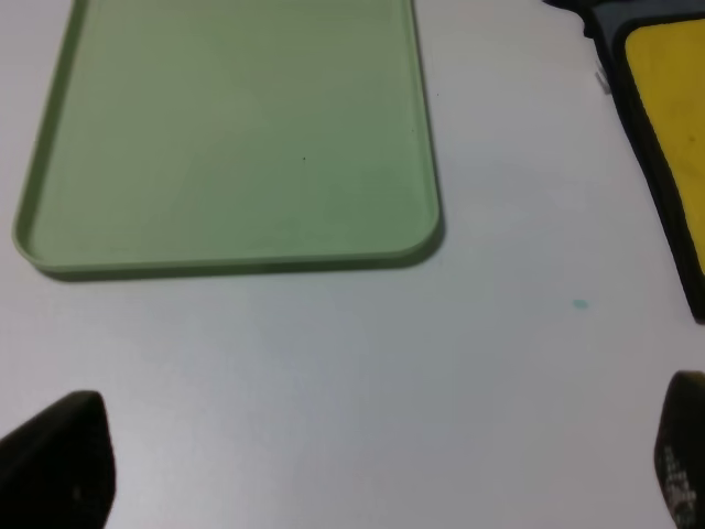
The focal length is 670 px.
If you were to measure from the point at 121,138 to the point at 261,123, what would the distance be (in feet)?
0.311

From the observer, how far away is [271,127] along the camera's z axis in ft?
1.506

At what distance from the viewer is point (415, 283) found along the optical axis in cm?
39.6

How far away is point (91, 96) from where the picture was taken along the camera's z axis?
1.571ft

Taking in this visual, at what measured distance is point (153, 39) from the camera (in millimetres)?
508

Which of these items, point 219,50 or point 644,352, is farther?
point 219,50

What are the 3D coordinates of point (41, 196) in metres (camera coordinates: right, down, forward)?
(-0.198, -0.041, 0.432)

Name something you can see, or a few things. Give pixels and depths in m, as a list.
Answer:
- tray [231, 132]: 0.458 m
- towel [669, 99]: 0.457 m

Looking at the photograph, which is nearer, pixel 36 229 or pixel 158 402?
pixel 158 402

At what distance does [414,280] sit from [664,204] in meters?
0.164

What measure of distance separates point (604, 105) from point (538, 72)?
52mm

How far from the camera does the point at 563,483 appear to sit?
1.102 ft

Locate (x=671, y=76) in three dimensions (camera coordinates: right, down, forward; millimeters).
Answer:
(221, -127, 467)

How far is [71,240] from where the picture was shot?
416 mm

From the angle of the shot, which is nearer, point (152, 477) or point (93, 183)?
point (152, 477)

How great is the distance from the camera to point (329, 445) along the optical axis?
1.142 ft

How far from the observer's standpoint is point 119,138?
1.503 feet

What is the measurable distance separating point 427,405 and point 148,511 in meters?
0.151
